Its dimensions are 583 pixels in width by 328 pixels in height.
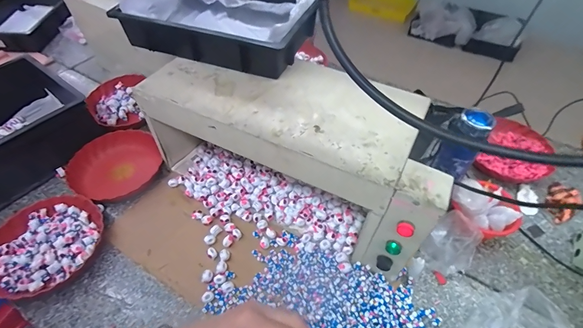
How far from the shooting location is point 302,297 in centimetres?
66.0

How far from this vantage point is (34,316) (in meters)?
0.67

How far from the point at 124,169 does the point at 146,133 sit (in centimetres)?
12.7

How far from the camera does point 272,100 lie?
2.187ft

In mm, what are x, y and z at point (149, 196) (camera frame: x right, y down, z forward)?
(-395, 90, 870)

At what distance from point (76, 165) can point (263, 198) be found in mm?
571

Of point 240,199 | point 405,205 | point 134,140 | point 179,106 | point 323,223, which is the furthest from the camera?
point 134,140

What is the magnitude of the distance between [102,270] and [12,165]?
0.39 m

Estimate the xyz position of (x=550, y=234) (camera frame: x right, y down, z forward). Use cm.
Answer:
(65.8, 18.0, 79.7)

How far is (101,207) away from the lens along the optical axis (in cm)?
83.6

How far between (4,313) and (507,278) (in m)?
1.35

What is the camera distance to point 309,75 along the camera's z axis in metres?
0.72

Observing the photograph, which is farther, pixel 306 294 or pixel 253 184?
pixel 253 184

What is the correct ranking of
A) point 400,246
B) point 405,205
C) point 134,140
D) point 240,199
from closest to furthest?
point 405,205, point 400,246, point 240,199, point 134,140

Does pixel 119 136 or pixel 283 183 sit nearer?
pixel 283 183

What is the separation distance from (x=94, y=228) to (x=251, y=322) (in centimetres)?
65.2

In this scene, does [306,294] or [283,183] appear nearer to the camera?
[306,294]

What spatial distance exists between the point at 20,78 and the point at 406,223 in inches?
49.84

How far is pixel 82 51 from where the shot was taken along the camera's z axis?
1.42 metres

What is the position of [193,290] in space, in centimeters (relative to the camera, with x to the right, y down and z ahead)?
(-21.7, 28.2, 69.8)

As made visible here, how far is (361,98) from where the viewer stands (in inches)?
26.20

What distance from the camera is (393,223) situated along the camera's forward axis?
55.5 cm

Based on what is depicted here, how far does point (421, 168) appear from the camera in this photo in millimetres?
537
